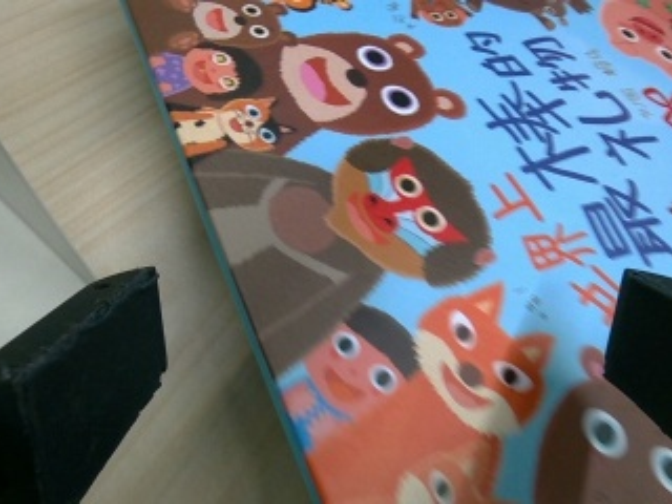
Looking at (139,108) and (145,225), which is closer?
(145,225)

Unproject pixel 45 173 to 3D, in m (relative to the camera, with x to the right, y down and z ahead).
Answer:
(-0.088, -0.024, 0.139)

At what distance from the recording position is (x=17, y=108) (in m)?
0.148

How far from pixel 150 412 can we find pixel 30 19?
15.1cm

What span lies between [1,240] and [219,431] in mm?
79

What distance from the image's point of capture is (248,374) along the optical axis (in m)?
0.123

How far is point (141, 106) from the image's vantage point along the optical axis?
0.159 meters

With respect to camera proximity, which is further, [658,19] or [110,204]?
[658,19]

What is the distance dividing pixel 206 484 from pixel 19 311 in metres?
0.065

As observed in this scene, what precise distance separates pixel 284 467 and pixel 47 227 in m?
0.093

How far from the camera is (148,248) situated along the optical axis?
0.134 metres

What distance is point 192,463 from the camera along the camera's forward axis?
11.0cm

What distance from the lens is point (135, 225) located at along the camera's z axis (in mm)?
136

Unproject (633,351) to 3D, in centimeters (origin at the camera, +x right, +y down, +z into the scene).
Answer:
(5.3, 1.8, 8.0)

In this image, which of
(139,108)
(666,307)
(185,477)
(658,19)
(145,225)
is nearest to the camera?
(666,307)

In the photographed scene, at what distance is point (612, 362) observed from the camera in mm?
85

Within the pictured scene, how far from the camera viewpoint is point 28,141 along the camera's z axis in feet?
0.468
